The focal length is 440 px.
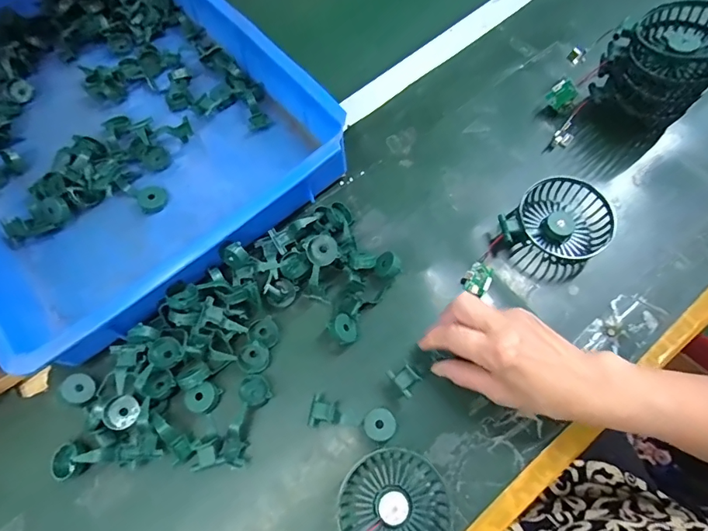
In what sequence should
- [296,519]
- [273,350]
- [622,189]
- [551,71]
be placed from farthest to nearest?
[551,71] > [622,189] > [273,350] > [296,519]

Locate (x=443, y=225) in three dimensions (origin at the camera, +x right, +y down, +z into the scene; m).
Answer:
(0.093, -0.041, 0.454)

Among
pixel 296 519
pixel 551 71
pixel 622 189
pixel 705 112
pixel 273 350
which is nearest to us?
pixel 296 519

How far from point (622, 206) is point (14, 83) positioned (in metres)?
0.729

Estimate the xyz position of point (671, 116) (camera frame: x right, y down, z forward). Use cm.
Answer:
(33.6, -15.8, 46.5)

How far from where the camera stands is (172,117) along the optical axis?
1.729 ft

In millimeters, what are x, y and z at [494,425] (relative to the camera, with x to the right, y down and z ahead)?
(124, 141, 389)

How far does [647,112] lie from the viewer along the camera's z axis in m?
0.464

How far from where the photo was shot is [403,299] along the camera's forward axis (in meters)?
0.434

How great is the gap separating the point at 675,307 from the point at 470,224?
20.6 centimetres

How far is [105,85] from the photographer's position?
526 millimetres

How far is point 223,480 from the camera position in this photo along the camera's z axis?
1.265ft

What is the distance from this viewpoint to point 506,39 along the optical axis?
1.805 feet

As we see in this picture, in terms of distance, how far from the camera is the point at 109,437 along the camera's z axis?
0.383 meters

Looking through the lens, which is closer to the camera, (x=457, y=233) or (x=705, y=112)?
(x=457, y=233)

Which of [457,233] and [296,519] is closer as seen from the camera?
[296,519]

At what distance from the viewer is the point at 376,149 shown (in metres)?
0.499

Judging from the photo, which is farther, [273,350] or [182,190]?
[182,190]

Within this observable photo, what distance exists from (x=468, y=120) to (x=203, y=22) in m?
0.366

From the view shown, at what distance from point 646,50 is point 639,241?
18.5 centimetres

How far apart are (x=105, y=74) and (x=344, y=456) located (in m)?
0.516

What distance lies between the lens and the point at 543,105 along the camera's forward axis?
0.502 m

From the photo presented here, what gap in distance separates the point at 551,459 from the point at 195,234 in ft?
1.302
